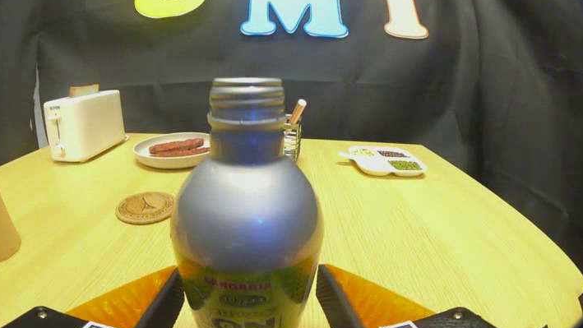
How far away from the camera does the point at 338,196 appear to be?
40.0 cm

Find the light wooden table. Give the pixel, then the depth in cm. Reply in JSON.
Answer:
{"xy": [442, 245], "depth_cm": 27.7}

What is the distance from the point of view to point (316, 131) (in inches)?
31.48

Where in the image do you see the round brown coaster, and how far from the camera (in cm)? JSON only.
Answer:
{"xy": [145, 207], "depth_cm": 31.3}

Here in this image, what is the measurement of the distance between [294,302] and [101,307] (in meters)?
0.085

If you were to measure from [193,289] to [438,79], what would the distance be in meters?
0.887

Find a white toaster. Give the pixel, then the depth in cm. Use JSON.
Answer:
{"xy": [83, 123], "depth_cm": 46.3}

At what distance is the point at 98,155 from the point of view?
0.521m

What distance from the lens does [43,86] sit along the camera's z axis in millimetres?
762

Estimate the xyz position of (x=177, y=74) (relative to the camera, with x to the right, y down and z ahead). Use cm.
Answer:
(-35.4, -33.1, 75.8)

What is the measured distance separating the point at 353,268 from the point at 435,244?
116 millimetres

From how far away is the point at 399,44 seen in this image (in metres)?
0.698

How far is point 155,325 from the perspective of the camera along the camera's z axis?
81 millimetres

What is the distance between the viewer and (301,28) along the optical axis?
70.0cm

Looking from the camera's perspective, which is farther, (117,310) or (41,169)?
(41,169)

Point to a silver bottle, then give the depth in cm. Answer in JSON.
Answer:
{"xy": [246, 219], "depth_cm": 8.4}

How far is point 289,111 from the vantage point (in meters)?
0.784

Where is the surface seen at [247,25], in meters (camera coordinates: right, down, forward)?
(-0.115, -0.478, 0.700)

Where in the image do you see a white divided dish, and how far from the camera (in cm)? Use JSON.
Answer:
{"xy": [383, 160], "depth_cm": 52.6}

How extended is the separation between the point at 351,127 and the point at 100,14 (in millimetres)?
1031

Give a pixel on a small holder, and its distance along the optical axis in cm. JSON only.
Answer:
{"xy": [293, 134], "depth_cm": 49.1}

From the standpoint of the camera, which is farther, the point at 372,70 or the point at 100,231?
the point at 372,70

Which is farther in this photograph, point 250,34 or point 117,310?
point 250,34
